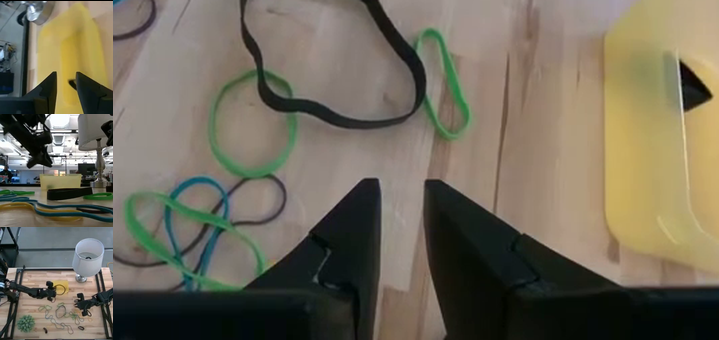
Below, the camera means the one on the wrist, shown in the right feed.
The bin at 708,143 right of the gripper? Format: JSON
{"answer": true}
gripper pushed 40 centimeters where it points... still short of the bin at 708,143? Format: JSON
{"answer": false}
